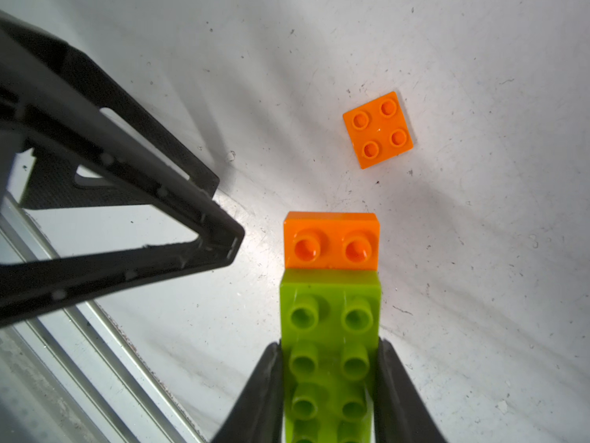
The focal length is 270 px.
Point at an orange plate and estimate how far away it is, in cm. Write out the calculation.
Position in the image: (331, 241)
Edge pixels: (284, 240), (379, 242)
Size in pixels = sqrt((379 - 284)**2 + (242 - 240)**2) = 95 px
True size ~ 3.2 cm
Depth = focal length * true size / size in pixels = 270 * 3.2 / 95 = 9.1 cm
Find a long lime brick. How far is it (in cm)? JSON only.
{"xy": [330, 339], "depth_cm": 8.3}
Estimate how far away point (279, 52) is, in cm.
15.8
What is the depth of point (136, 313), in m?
0.180
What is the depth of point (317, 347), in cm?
8.3
